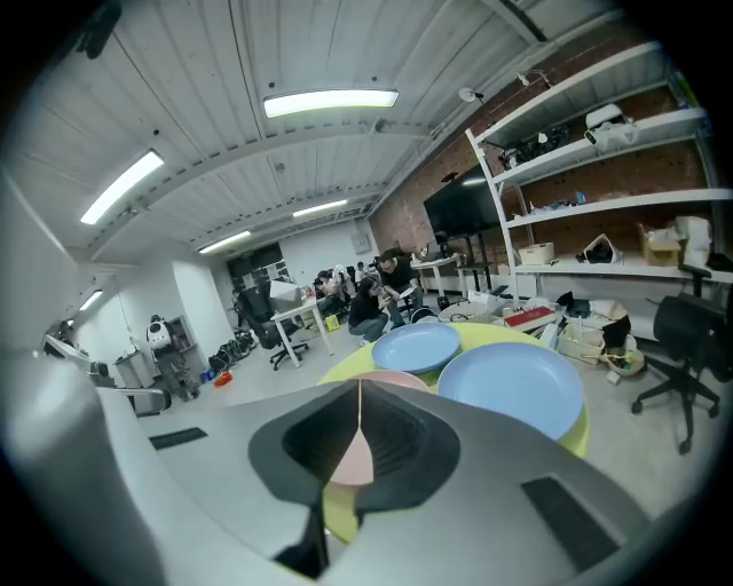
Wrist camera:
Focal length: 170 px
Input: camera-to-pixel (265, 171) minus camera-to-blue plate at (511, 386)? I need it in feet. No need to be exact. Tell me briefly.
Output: Around 6 feet deeper.
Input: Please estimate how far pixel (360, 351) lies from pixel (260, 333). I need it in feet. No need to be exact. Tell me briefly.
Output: roughly 7 feet
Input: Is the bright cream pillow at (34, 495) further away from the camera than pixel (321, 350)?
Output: I don't see the bright cream pillow anywhere in the frame.
